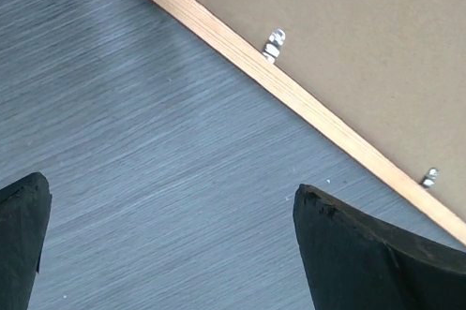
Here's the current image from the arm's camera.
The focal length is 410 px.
<question>Which way is the small metal clip located at (276, 39) from the fingertips, left or right, and how far?</question>
<answer>Approximately 6.3 centimetres right.</answer>
<question>Measured only along the gripper's pointing direction, how far away from the fingertips is the small metal clip located at (276, 39)?</question>
<answer>Roughly 12.9 centimetres.</answer>
